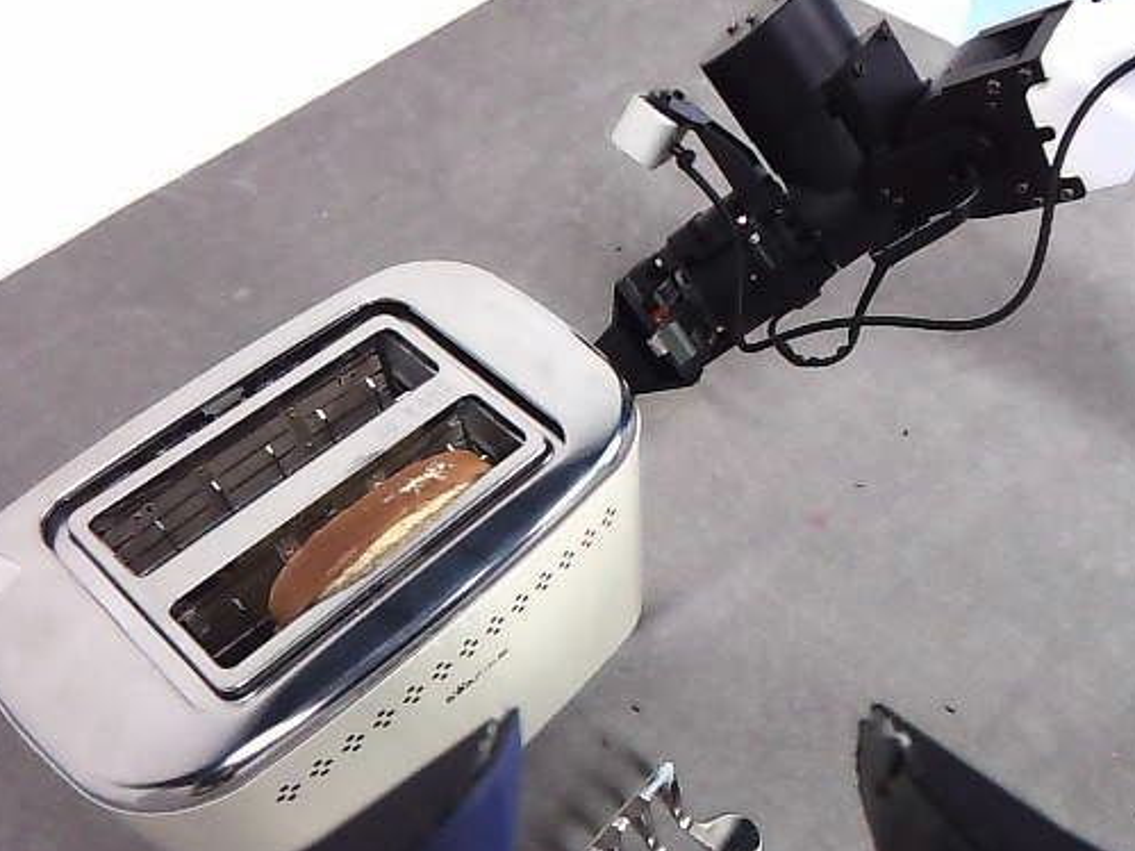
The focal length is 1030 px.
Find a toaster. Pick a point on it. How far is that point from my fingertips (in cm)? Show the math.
Where the fingertips would meet: pixel (701, 781), depth ≈ 12.3 cm
Toaster: pixel (121, 635), depth ≈ 36.1 cm
Ahead = object depth - fingertip depth = 36.1 - 12.3 = 23.8 cm
Right of the fingertips ≈ -19.9 cm
Down from the fingertips ≈ 0.6 cm
Straight-line distance = sqrt(ahead^2 + right^2 + down^2) = sqrt(23.8^2 + (-19.9)^2 + 0.6^2) = 31.0 cm
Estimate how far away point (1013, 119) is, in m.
0.443
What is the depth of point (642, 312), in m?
0.558
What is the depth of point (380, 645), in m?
0.361
